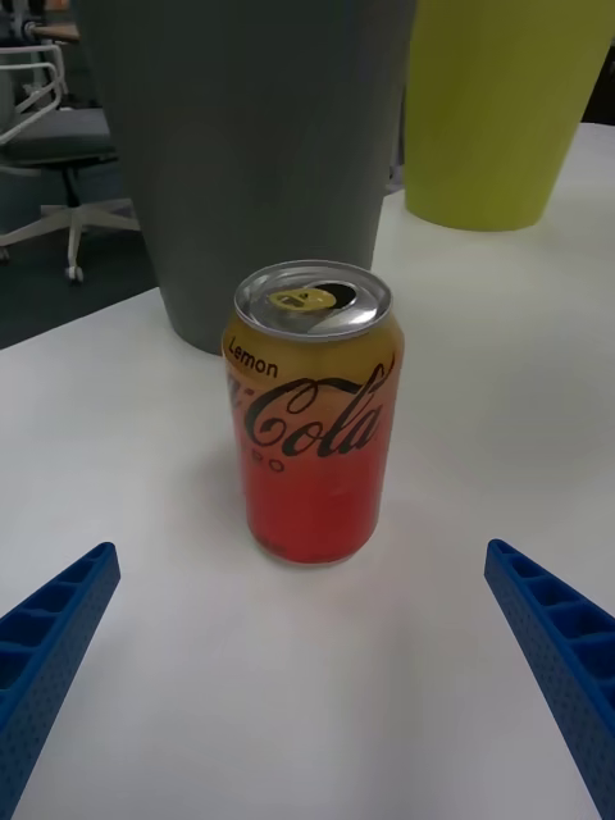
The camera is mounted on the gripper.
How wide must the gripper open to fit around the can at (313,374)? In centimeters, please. about 6.1 centimeters
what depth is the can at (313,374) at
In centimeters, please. about 16.0 centimeters
